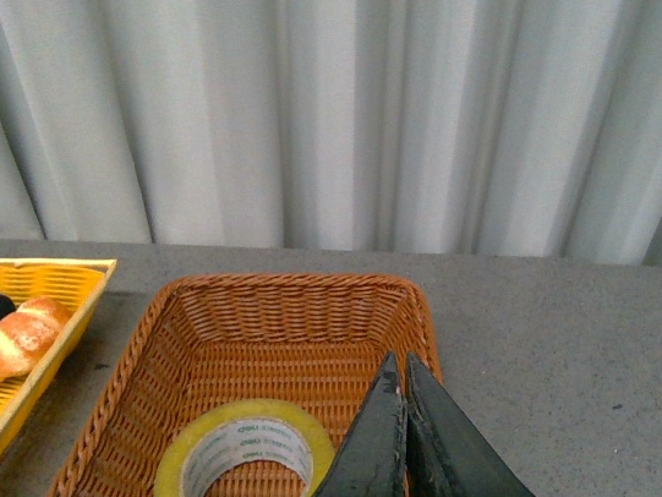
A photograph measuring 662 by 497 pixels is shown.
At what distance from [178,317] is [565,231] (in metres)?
0.485

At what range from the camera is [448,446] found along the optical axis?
0.230 feet

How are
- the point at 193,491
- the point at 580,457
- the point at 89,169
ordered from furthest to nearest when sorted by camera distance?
the point at 89,169 → the point at 580,457 → the point at 193,491

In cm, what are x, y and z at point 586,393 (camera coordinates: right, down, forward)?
(22.9, 13.0, 42.3)

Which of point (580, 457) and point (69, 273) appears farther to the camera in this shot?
point (69, 273)

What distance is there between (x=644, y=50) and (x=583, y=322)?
300 millimetres

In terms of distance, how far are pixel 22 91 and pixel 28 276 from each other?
8.30 inches

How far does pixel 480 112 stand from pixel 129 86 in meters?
0.395

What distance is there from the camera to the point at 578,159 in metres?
0.552

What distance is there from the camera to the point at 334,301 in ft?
1.509

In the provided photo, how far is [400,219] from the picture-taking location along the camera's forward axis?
640mm

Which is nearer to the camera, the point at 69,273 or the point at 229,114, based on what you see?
the point at 69,273

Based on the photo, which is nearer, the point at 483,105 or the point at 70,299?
the point at 70,299

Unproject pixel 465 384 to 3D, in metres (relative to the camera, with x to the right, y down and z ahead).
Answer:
(0.122, 0.123, 0.434)

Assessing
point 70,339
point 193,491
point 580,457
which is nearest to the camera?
point 193,491

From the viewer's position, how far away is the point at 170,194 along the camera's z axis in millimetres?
608

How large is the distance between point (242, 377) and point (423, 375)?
1.195 ft

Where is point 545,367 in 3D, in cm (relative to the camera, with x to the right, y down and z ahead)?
(20.3, 11.3, 45.1)

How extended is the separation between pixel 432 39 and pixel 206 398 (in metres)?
0.419

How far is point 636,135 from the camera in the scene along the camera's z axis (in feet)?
1.791

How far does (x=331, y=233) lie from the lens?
0.633 metres

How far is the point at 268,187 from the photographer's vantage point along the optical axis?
0.594 m

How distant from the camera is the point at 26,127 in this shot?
0.577m
